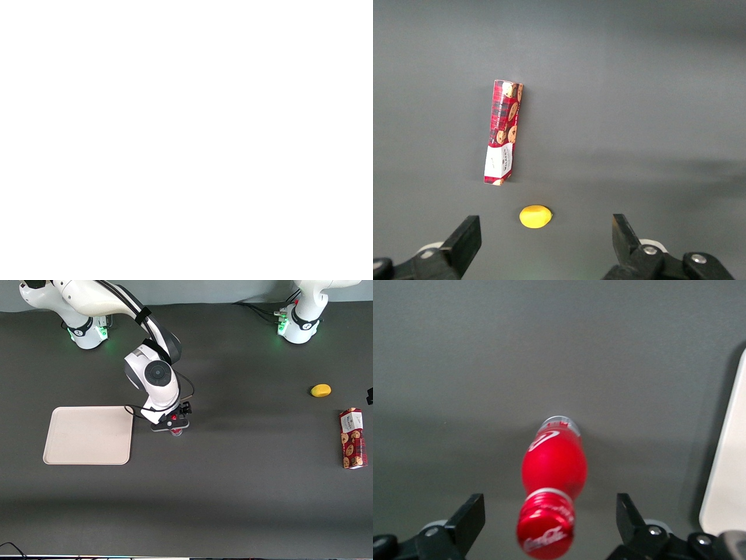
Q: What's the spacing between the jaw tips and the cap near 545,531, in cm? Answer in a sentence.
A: Distance is 4.2 cm.
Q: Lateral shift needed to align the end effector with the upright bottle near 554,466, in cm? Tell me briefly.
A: 0.4 cm to the right, more or less.
